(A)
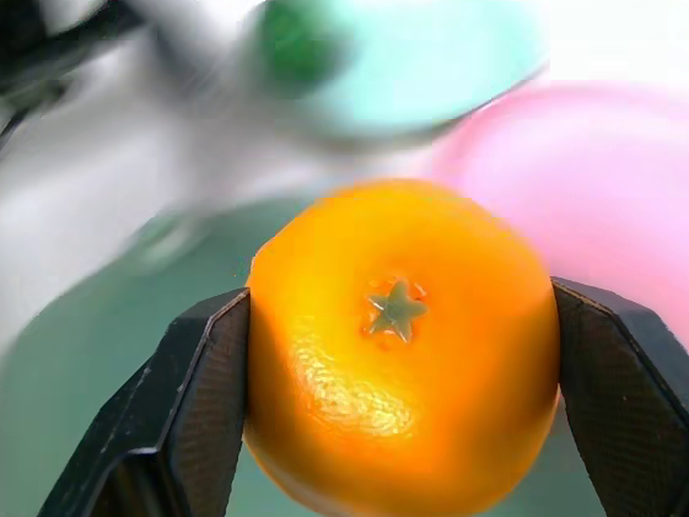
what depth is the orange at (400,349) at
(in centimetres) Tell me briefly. The depth is 8.2 cm.
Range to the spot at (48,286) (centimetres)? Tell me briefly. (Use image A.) The depth is 24.9 cm.
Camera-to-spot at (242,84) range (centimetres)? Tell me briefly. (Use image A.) It's about 32.1 cm away.
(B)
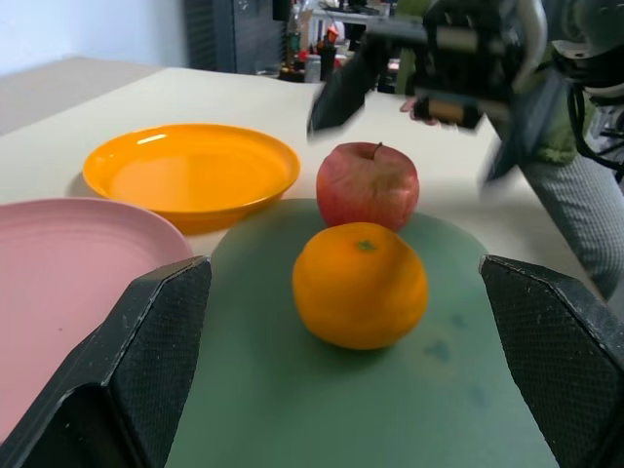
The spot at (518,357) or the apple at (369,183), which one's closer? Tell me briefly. The spot at (518,357).
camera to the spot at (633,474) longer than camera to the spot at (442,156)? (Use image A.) no
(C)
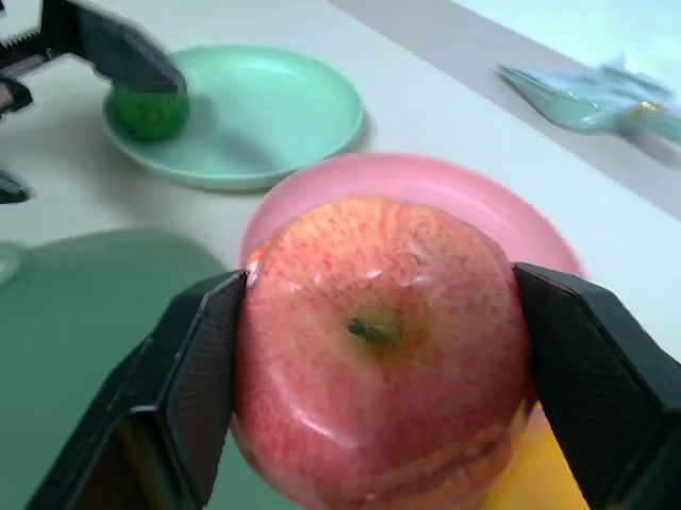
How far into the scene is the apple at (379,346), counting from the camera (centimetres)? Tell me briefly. It's 8.2 cm away.
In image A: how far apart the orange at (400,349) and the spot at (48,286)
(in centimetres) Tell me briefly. About 23.2 cm, straight-line.
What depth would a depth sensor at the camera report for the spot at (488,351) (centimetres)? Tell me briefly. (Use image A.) 8.3 cm from the camera.
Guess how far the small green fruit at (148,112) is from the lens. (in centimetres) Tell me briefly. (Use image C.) 28.8 cm, roughly.
